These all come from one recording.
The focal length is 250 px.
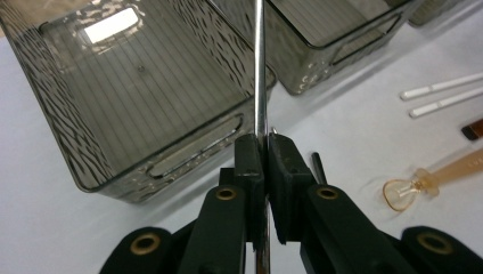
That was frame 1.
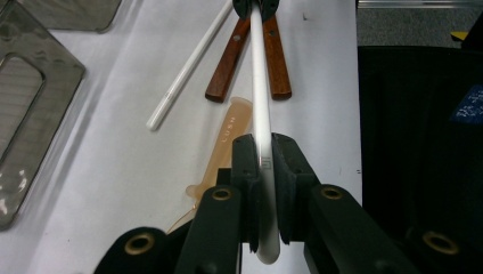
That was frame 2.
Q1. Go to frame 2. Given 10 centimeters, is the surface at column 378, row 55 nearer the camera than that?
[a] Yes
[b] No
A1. b

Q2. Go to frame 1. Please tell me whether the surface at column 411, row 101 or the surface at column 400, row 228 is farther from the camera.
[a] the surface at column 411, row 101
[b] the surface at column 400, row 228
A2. a

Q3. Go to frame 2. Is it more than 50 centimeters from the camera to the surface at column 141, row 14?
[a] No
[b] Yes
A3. a

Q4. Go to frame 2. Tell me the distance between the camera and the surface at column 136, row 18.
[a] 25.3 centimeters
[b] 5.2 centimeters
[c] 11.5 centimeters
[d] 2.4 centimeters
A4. a

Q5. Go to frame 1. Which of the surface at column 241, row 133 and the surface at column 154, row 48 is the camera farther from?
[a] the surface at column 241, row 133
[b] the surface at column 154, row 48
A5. b

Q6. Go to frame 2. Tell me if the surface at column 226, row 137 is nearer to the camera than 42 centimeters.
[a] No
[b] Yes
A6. b

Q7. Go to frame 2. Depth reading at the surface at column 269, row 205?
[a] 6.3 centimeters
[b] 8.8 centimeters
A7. b

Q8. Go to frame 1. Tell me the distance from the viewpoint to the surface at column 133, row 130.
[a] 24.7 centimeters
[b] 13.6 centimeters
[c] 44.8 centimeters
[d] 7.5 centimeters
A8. a

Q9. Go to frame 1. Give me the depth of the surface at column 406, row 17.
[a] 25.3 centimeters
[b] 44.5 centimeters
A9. a

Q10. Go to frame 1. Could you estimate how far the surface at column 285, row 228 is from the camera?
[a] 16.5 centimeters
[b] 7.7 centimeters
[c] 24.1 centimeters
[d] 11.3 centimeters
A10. b

